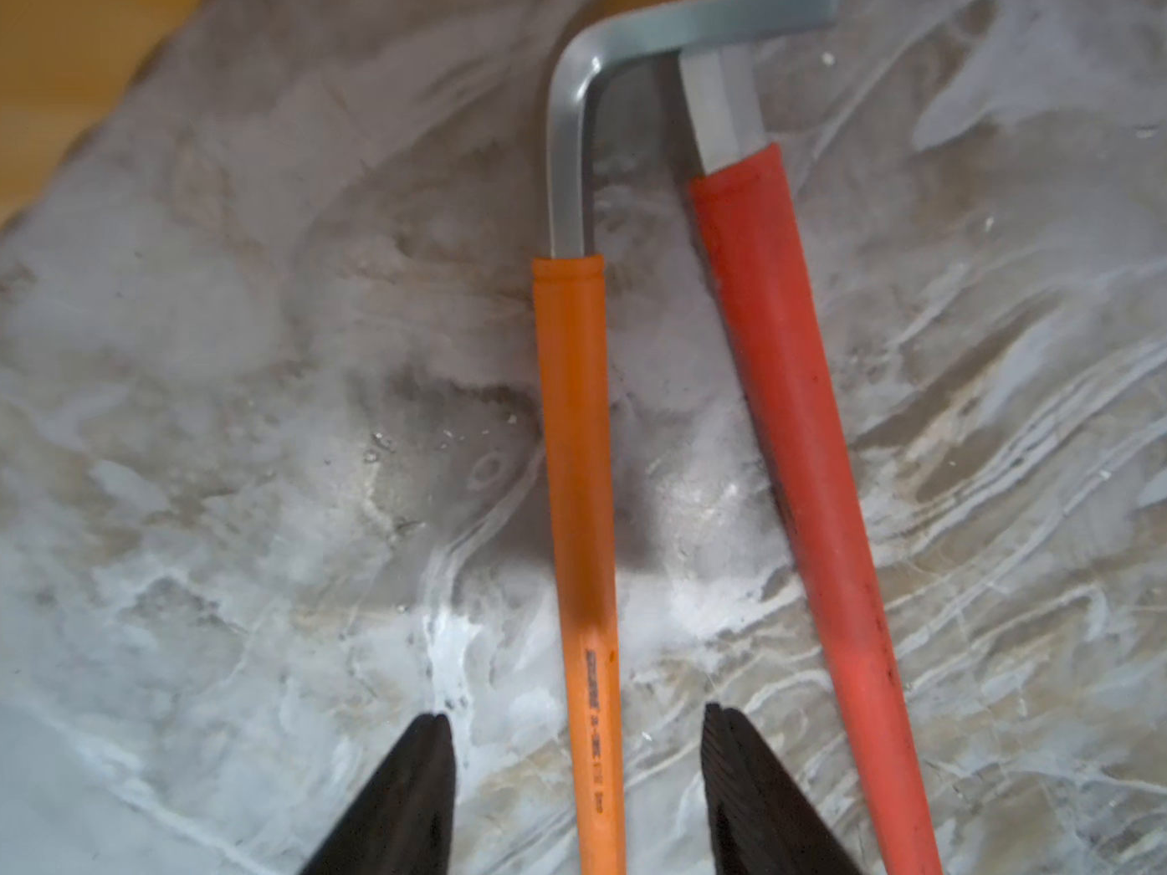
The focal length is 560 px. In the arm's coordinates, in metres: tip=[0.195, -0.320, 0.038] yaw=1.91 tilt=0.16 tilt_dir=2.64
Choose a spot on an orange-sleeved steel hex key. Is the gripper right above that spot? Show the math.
Orange-sleeved steel hex key: at (710, 4)
Where the gripper would land: (571, 654)
Gap right in the picture ~ 0.019 m
Gap up in the picture ~ 0.102 m
Picture right, in the arm's axes = (cos(yaw), sin(yaw)) = (cos(1.91), sin(1.91)) = (-0.333, 0.943)
Picture up, in the arm's axes = (-sin(yaw), cos(yaw)) = (-0.943, -0.333)
Move = gap right * picture right + gap up * picture up = 0.019 * (-0.333, 0.943) + 0.102 * (-0.943, -0.333) = (-0.103, -0.016) m
New position = tip + move = (0.195, -0.320) + (-0.103, -0.016) = (0.092, -0.336) m
Length of the move = sqrt((-0.103)**2 + (-0.016)**2) = 0.104 m
Lined up (within 0.02 m)? 0.104 >= 0.02, so no
